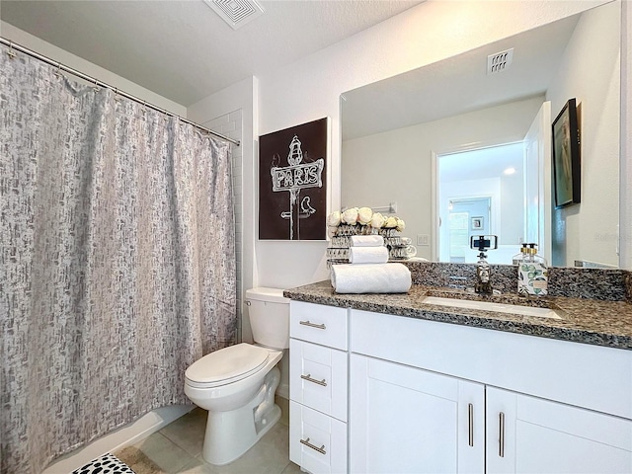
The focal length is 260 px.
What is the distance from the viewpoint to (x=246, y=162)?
76.5 inches

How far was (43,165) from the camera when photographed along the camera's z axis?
1.10m

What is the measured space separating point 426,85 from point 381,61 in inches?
11.6

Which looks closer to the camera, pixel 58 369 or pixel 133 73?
pixel 58 369

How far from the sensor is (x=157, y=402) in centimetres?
145

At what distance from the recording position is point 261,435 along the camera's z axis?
1445mm

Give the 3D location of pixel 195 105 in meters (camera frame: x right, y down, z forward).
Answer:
(-1.08, -1.18, 2.30)

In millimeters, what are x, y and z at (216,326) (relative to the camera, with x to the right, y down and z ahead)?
(-681, 613, 1760)

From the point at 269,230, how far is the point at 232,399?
1008mm

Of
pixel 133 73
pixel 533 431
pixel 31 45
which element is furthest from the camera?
pixel 133 73

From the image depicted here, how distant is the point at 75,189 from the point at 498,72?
6.64 ft

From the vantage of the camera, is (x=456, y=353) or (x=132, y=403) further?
(x=132, y=403)

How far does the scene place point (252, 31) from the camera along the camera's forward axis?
1481mm

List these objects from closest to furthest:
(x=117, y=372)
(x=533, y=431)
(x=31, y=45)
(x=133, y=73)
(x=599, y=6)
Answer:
(x=533, y=431) → (x=599, y=6) → (x=117, y=372) → (x=31, y=45) → (x=133, y=73)

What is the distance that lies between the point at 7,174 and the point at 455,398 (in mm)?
1805

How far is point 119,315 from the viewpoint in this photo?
130 centimetres

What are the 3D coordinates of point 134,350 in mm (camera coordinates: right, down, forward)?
(-951, 593, 1346)

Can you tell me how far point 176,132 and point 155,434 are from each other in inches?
68.9

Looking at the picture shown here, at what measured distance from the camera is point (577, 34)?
1028 millimetres

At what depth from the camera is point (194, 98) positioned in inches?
87.2

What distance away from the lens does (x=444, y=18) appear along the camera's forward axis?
1.25 m

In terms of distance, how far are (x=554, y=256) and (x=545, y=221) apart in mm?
148

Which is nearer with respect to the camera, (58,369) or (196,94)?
(58,369)
